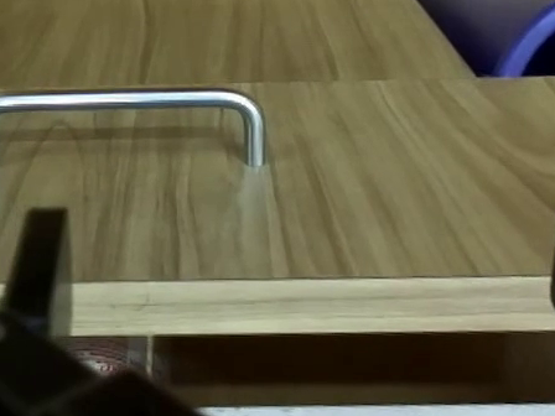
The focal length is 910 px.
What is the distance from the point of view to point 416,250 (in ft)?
0.950

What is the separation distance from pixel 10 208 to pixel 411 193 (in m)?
0.137

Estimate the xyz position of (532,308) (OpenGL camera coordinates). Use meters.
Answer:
(0.074, -0.029, -0.286)

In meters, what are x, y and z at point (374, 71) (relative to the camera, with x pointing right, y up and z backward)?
(0.060, 0.088, -0.589)

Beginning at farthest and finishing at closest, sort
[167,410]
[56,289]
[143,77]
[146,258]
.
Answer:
1. [143,77]
2. [146,258]
3. [56,289]
4. [167,410]

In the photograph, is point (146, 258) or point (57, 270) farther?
point (146, 258)

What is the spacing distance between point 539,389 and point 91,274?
16.8 cm

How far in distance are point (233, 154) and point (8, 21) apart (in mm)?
402

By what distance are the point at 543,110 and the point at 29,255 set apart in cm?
28.6

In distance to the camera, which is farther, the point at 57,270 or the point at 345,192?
the point at 345,192

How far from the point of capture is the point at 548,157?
1.133 ft

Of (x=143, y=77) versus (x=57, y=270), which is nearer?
(x=57, y=270)

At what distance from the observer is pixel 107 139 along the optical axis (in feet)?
1.136

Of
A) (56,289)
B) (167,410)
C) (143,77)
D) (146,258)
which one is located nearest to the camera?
(167,410)

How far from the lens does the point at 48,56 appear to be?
0.616 metres

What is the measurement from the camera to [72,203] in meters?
0.306

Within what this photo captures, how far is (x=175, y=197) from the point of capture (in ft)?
1.024

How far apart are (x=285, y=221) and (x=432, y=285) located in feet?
0.169

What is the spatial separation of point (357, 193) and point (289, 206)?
0.025 m

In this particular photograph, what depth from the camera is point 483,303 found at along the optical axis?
0.284m

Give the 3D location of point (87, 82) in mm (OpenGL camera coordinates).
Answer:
(-124, 82, -579)

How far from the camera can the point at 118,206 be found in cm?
30.6

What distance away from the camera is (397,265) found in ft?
0.927
